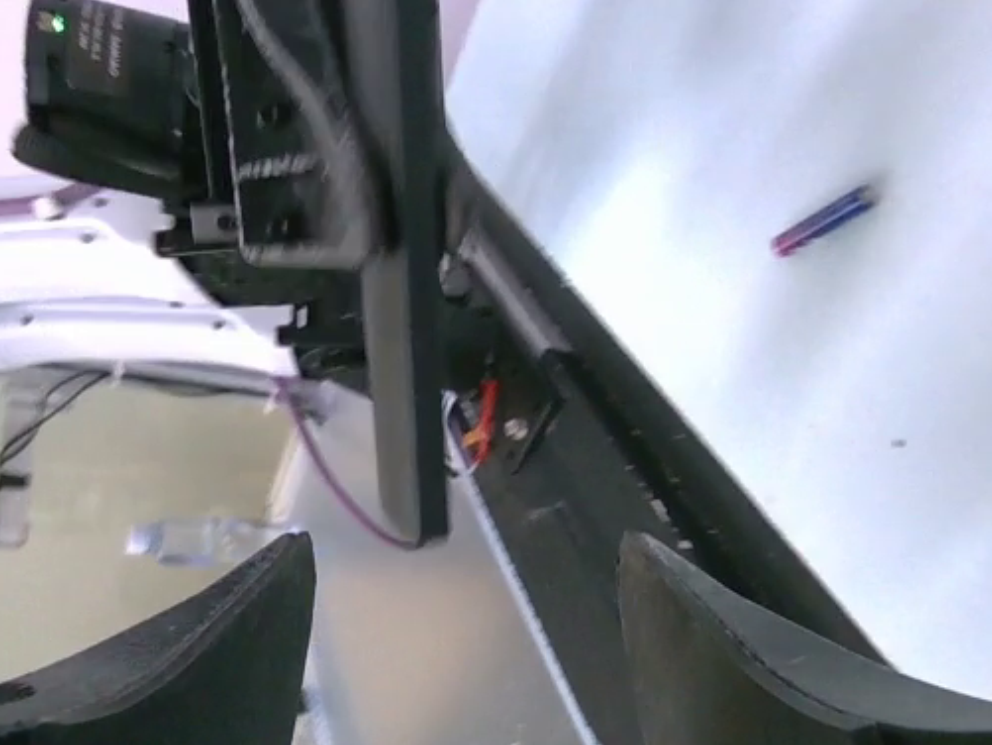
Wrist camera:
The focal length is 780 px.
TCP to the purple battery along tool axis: 19.2 cm
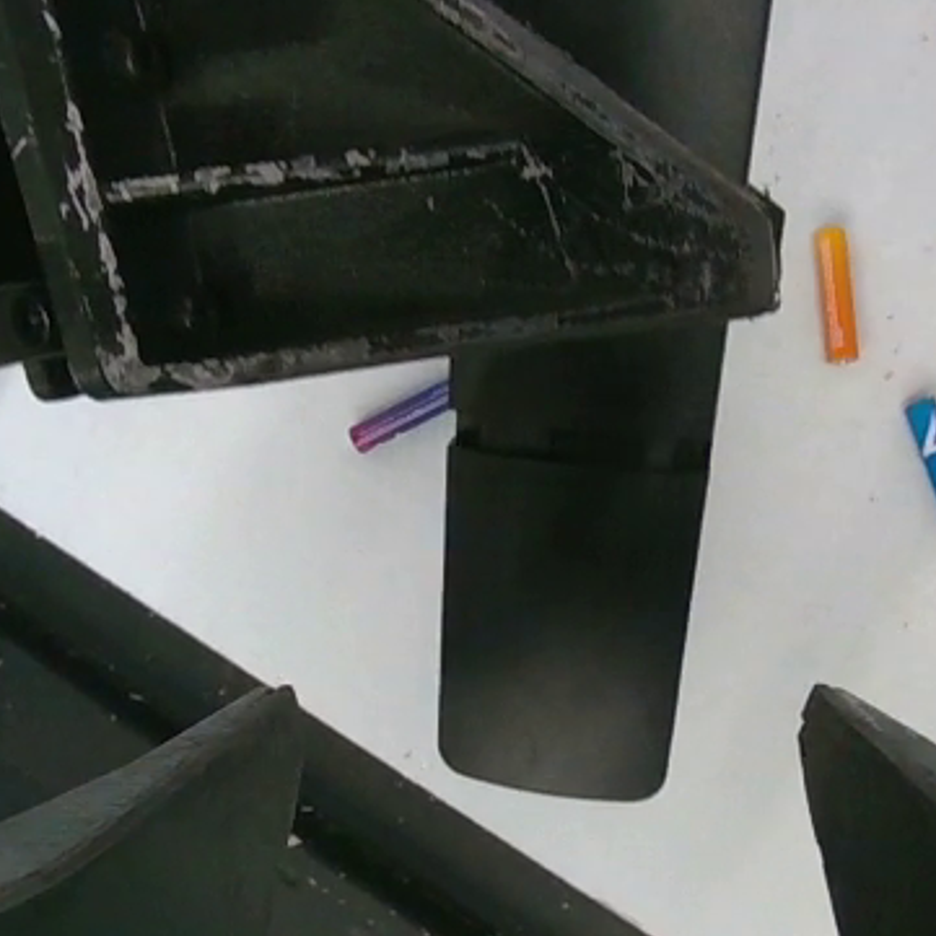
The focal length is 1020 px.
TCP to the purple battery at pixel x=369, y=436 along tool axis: 18.4 cm
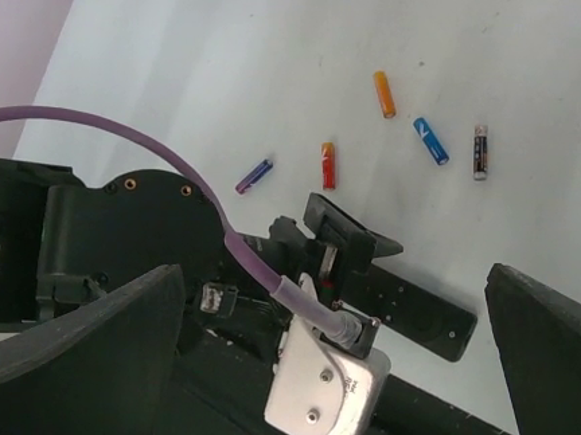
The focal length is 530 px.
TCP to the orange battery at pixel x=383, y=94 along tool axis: 27.6 cm
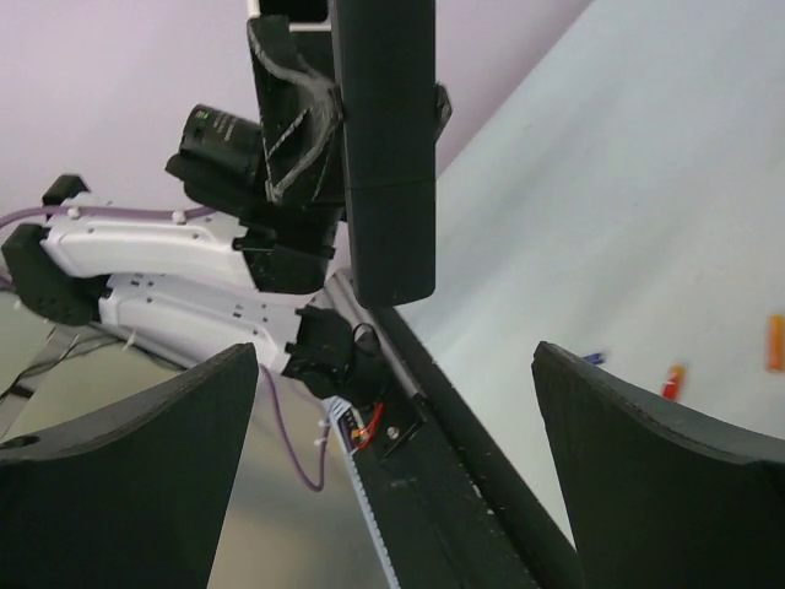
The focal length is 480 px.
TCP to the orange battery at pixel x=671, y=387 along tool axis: 9.9 cm
